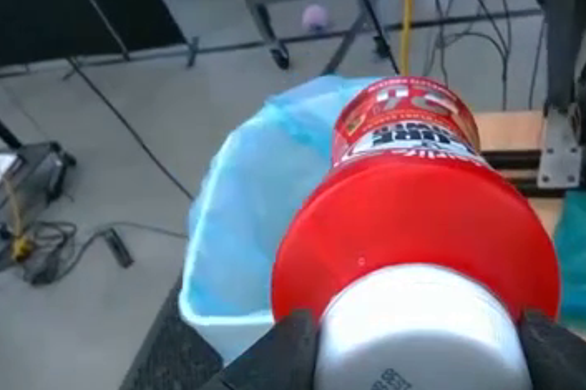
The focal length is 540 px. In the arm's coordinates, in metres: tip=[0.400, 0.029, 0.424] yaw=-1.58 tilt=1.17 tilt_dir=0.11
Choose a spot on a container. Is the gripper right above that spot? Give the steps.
Container: pixel (409, 282)
Going straight down, the gripper lands at: (423, 342)
Offset right in the image ≈ 0.002 m
Offset up in the image ≈ -0.002 m
Image right, in the arm's axes = (cos(yaw), sin(yaw)) = (cos(-1.58), sin(-1.58)) = (-0.009, -1.000)
Image up, in the arm's axes = (-sin(yaw), cos(yaw)) = (1.000, -0.009)
Move = offset right × image right + offset up × image up = 0.002 × (-0.009, -1.000) + (-0.002) × (1.000, -0.009) = (-0.002, -0.002) m
Target = tip + move = (0.400, 0.029) + (-0.002, -0.002) = (0.398, 0.027) m
Length of the move = √((-0.002)² + (-0.002)²) = 0.003 m
Lined up (within 0.02 m)? 0.003 < 0.02, so yes
